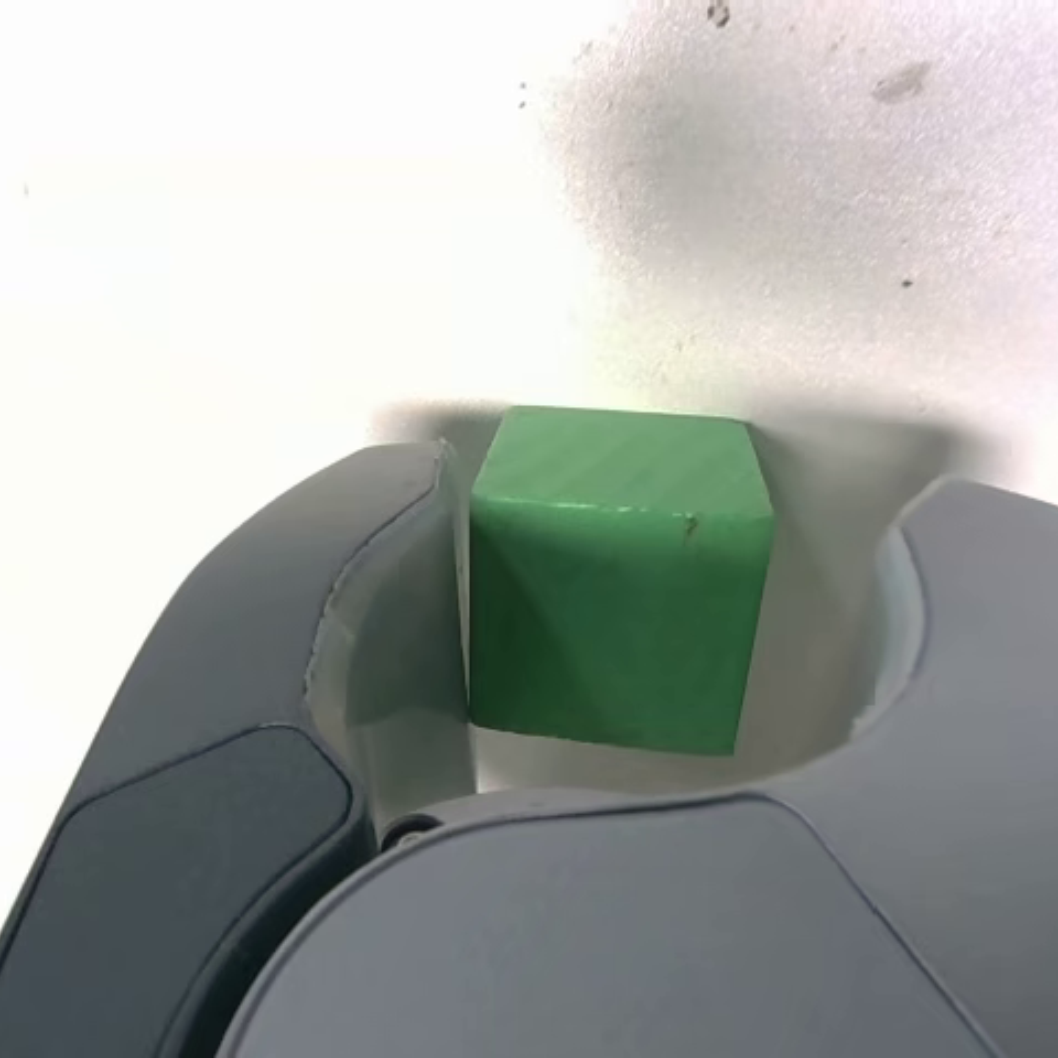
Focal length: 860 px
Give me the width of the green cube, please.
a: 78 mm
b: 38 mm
b
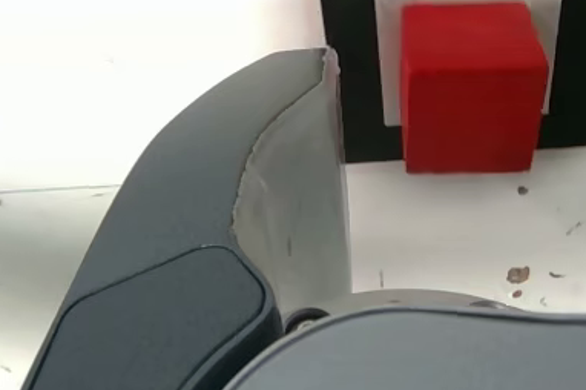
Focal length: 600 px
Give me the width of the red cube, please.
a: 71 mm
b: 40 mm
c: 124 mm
b
